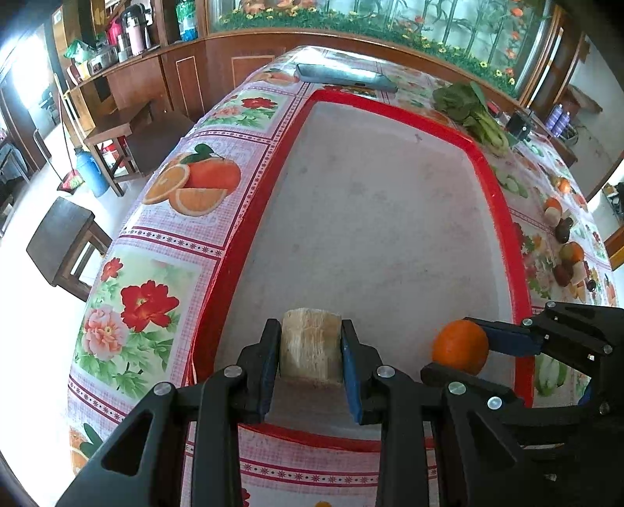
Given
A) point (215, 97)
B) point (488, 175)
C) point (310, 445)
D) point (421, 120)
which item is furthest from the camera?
point (215, 97)

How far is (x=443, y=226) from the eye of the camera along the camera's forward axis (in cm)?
17.7

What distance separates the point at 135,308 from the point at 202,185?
104 millimetres

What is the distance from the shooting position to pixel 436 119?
0.929 ft

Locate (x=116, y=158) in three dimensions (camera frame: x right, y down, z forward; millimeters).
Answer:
(-1225, -670, 1051)

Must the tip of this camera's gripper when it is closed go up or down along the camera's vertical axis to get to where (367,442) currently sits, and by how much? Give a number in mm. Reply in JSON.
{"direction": "down", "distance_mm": 46}

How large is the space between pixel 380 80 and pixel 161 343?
1.503ft

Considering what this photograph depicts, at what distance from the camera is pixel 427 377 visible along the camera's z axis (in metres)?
0.107

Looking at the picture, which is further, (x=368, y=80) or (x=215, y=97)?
(x=215, y=97)

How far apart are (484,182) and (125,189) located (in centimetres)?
166.3

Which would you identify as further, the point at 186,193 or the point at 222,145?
the point at 222,145

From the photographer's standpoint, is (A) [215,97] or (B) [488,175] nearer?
(B) [488,175]

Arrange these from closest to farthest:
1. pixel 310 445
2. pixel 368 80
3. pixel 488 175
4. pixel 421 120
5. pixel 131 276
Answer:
pixel 310 445, pixel 131 276, pixel 488 175, pixel 421 120, pixel 368 80

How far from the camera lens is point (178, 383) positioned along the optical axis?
4.22 inches

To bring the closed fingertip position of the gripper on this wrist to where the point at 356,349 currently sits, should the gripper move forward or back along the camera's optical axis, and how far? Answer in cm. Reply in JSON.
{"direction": "back", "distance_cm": 3.8}

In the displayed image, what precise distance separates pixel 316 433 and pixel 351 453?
25 mm

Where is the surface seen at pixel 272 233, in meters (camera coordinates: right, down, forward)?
(-0.024, -0.020, 0.158)

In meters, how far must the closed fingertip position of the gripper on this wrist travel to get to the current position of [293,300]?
0.018

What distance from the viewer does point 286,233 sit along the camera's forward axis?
0.520 ft

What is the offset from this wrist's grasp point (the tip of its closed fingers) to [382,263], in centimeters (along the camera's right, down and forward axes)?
(4.9, -3.5, 2.4)

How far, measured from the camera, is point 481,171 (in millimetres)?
200

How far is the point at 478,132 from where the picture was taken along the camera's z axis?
0.266 metres

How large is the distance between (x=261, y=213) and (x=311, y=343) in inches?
3.49

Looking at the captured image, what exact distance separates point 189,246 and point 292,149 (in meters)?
0.124

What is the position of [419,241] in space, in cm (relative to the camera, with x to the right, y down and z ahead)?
(8.3, -1.6, 16.7)

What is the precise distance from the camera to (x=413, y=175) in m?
0.202

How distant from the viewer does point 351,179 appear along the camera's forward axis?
0.189m
